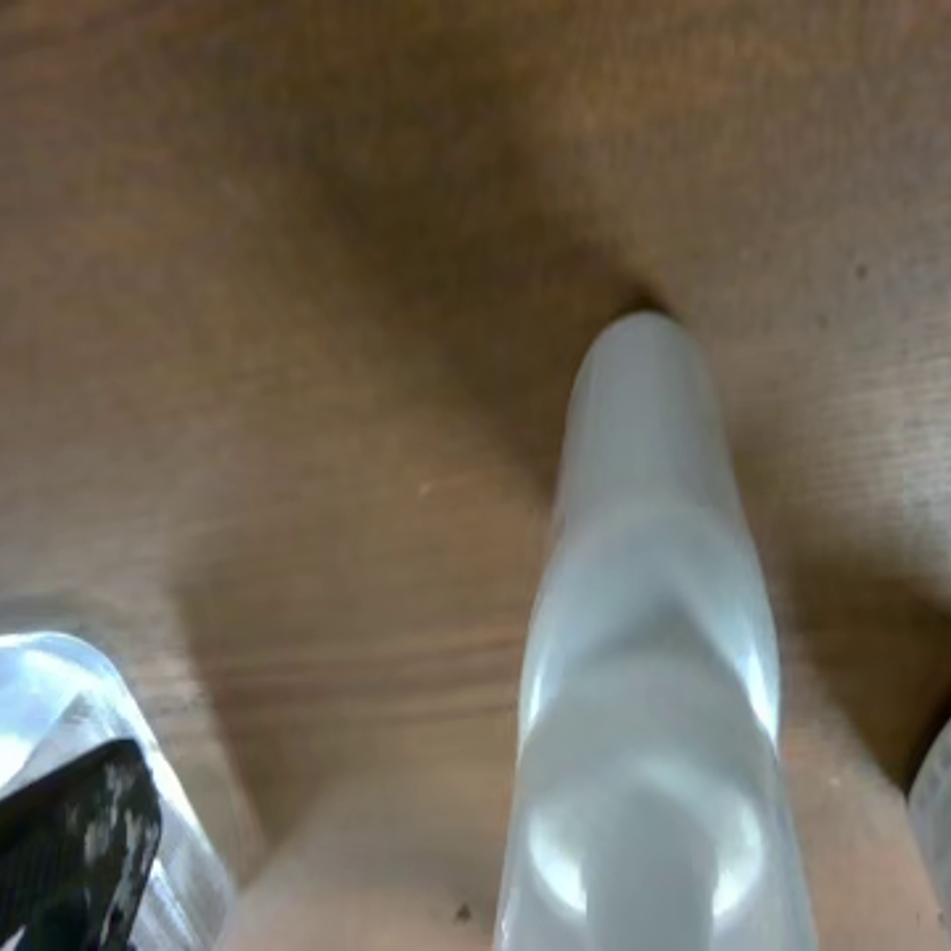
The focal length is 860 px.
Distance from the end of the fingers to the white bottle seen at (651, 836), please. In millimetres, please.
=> Estimated at 15 millimetres.
